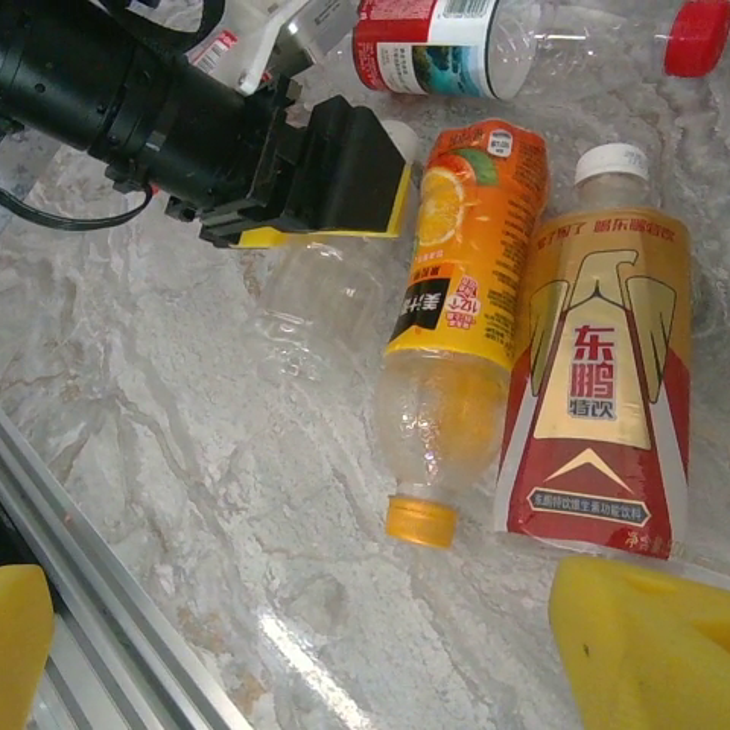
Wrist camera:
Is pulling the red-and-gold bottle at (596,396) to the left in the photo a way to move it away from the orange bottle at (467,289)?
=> No
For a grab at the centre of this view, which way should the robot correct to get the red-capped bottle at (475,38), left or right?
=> Right
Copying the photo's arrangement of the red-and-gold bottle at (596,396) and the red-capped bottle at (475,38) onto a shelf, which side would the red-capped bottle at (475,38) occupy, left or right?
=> Left
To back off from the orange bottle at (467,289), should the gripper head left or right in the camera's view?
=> Left
